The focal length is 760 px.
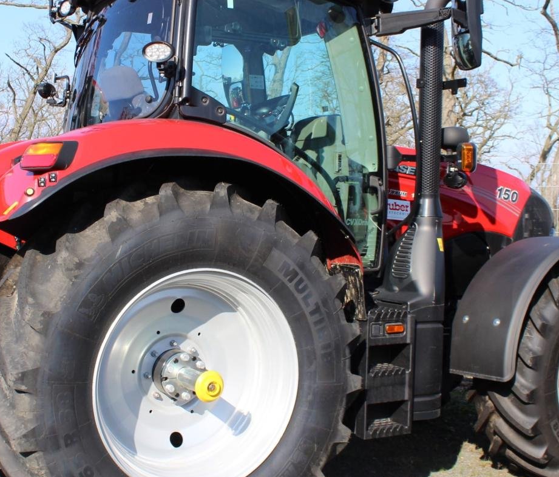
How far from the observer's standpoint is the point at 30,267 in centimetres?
276

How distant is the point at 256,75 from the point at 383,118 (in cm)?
78

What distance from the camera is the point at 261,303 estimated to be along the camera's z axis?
3.17 metres

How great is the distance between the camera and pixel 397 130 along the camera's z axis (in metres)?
17.9

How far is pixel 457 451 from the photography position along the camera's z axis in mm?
4456

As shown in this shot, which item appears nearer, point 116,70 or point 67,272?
point 67,272

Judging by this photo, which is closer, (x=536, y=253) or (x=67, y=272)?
(x=67, y=272)

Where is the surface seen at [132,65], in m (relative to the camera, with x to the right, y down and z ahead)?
(-0.71, -0.83, 3.66)

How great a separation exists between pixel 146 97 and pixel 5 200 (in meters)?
0.91

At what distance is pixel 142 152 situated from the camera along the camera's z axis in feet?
9.26

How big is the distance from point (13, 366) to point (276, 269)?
1.08m

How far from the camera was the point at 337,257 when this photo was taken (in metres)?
3.57

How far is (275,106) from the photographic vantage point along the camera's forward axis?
3.64 m

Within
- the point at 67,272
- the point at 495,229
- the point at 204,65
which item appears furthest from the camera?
the point at 495,229

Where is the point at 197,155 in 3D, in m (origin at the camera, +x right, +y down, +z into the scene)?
(-0.31, -0.32, 2.90)

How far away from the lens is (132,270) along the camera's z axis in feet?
9.15

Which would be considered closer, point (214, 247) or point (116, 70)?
point (214, 247)

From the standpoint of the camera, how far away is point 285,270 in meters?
3.10

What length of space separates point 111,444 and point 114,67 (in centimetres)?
186

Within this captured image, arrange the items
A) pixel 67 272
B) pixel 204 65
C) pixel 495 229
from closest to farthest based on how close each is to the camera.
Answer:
pixel 67 272 → pixel 204 65 → pixel 495 229

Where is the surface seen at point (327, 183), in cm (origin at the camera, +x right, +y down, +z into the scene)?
(24, -27, 380)

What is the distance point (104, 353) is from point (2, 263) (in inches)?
52.1

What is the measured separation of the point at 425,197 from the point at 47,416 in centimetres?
217
